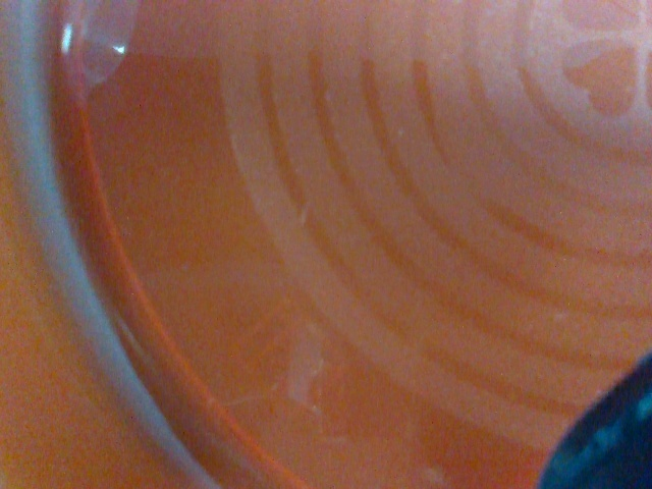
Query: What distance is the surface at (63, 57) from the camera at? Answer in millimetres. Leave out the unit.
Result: 87
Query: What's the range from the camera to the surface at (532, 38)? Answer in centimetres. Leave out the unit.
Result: 8.6
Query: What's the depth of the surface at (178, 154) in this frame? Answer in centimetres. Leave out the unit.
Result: 8.7
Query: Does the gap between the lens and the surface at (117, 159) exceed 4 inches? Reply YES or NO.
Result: NO
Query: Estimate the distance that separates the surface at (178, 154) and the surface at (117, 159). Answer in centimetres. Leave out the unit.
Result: 0.9
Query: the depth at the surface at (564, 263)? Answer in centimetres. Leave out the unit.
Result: 8.6
